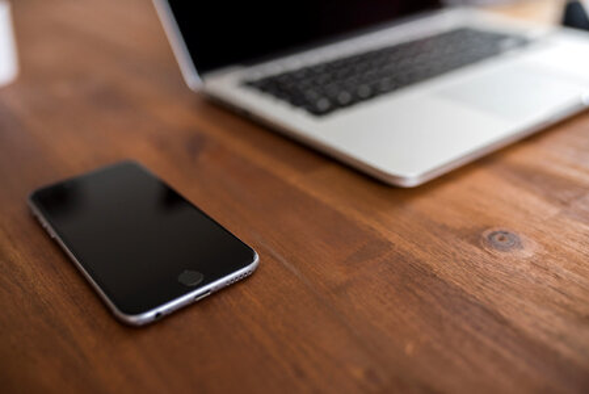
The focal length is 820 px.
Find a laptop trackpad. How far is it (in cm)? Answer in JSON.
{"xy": [514, 92], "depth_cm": 59.4}
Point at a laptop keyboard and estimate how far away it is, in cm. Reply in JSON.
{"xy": [383, 70], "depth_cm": 64.4}
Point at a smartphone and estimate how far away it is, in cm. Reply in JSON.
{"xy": [139, 240], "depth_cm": 44.4}
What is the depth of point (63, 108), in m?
0.649
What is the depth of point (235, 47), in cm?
64.4
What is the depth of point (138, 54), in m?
0.786
